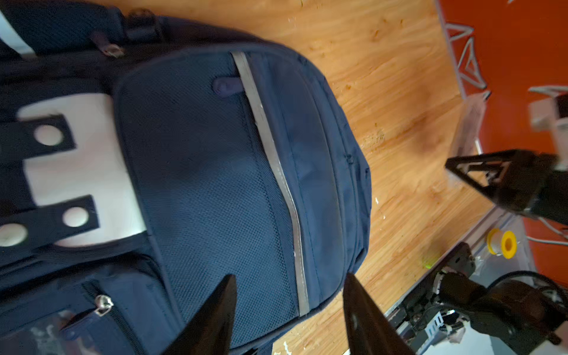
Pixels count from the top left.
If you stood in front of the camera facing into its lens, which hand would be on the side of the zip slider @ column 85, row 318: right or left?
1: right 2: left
1
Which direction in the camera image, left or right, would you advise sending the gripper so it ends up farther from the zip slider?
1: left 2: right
2
